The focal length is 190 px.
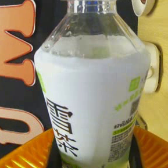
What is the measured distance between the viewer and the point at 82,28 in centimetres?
8.3

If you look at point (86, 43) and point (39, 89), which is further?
point (39, 89)

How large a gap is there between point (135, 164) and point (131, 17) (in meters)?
0.603

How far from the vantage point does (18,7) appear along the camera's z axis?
0.614 meters

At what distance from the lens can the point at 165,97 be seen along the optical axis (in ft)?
1.313

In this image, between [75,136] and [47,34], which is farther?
[47,34]

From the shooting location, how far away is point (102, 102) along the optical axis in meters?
0.083

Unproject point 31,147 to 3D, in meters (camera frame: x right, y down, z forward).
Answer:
(-0.035, 0.050, 0.118)

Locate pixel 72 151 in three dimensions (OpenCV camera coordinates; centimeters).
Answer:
(-0.7, 4.7, 10.9)

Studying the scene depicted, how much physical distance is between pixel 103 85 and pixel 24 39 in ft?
2.134

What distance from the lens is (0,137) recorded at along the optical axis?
0.879 meters

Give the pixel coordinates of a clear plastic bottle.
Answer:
(92, 86)

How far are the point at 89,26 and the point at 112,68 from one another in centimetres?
2.6

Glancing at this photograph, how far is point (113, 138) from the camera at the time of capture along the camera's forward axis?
100 millimetres

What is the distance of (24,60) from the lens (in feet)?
2.253

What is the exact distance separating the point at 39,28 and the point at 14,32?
3.97 inches

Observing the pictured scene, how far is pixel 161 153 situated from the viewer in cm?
10.4

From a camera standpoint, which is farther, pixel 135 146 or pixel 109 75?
pixel 135 146
